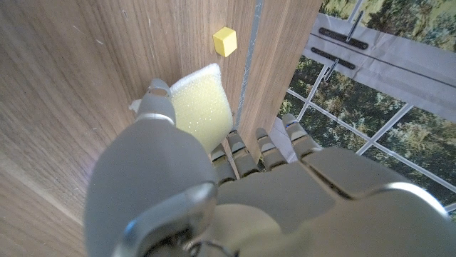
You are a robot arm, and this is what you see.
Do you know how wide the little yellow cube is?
3.5 centimetres
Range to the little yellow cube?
22.9 centimetres
